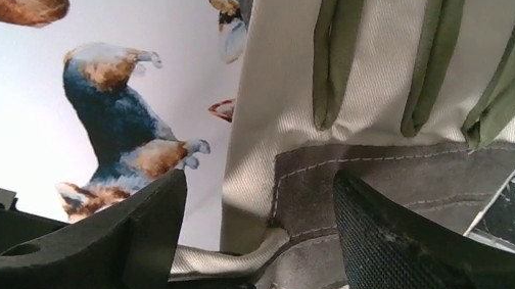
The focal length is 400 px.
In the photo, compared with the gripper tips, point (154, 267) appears lower.
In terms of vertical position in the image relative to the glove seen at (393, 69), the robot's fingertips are further down.
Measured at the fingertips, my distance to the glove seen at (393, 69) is 6 centimetres.
